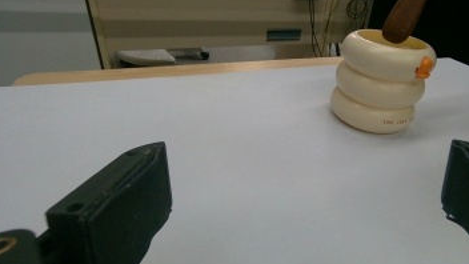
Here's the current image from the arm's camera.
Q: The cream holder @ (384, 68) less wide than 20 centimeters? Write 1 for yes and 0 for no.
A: 1
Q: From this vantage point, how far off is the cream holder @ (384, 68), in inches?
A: 11.4
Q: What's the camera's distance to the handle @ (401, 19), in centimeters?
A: 29.6
